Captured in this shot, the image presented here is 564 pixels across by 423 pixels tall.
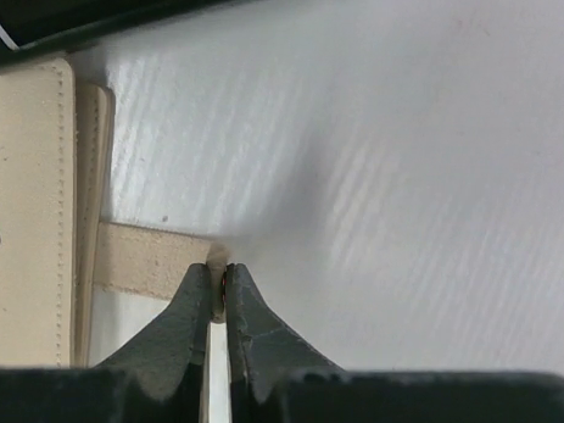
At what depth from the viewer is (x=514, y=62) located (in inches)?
6.02

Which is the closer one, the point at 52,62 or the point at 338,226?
the point at 52,62

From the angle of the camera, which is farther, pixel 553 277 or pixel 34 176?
pixel 553 277

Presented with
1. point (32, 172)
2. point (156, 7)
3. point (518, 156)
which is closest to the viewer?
point (156, 7)

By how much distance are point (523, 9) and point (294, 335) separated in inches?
4.48

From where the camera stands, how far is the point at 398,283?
167mm

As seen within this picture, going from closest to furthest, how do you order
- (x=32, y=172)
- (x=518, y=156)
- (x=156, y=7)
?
(x=156, y=7) → (x=32, y=172) → (x=518, y=156)

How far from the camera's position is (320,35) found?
0.149 meters

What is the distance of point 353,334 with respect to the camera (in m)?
0.171

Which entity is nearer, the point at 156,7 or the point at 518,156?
the point at 156,7

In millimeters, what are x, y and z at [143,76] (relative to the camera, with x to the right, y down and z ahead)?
(-40, -39, 149)

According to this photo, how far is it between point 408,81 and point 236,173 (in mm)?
55

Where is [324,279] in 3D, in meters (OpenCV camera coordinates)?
(0.013, 0.021, 0.166)

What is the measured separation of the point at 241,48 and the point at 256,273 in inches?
2.66

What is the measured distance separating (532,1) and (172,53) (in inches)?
3.90

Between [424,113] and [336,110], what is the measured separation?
25 mm

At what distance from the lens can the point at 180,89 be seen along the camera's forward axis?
0.151m

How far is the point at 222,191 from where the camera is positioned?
158mm

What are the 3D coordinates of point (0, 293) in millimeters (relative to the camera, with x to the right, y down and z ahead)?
(-83, 24, 147)

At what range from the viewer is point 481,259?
0.166 meters

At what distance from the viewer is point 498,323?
17.1cm

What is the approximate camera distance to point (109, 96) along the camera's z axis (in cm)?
14.8

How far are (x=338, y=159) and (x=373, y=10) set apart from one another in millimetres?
42
